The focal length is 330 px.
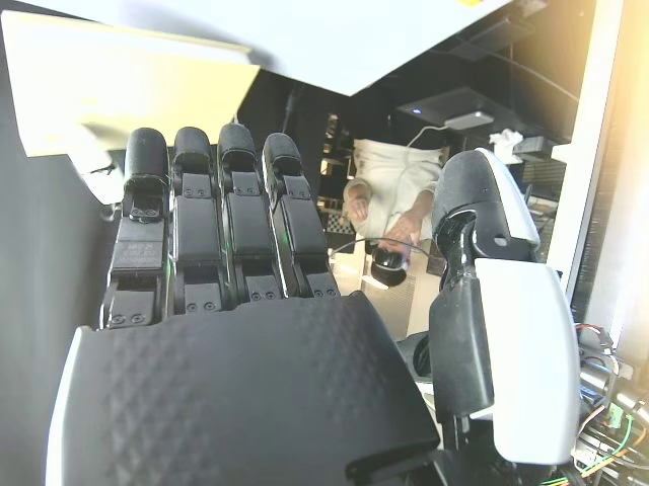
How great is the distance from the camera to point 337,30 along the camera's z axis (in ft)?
1.173

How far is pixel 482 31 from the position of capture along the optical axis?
58.9 centimetres

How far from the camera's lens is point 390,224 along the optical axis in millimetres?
1474

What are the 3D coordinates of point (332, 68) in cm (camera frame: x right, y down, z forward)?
(0.5, -26.8, 44.2)

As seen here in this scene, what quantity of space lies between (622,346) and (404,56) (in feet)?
1.432

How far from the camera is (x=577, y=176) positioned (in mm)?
464

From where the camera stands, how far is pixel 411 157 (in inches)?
52.59

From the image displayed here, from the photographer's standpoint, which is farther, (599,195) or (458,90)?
(458,90)

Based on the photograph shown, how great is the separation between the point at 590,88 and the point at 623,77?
8.8cm

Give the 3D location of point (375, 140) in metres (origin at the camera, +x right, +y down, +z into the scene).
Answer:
(0.195, -0.504, 1.339)

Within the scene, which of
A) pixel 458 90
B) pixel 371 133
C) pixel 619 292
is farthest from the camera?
pixel 371 133

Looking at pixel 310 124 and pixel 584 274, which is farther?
pixel 310 124

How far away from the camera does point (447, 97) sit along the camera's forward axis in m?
0.819

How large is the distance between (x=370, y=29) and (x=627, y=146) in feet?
1.096

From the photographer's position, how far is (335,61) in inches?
16.68

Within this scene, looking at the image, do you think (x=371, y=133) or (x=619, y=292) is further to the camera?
(x=371, y=133)

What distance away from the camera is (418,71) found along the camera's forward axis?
0.869 metres

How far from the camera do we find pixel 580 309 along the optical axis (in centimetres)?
41.2

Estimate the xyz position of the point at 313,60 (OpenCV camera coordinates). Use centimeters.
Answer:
(-1.9, -26.9, 42.5)

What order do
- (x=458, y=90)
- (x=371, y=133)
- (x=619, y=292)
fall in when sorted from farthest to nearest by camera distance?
1. (x=371, y=133)
2. (x=458, y=90)
3. (x=619, y=292)

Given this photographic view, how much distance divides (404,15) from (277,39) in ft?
0.509

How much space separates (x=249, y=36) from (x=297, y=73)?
0.309 ft

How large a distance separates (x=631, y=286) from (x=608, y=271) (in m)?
0.029
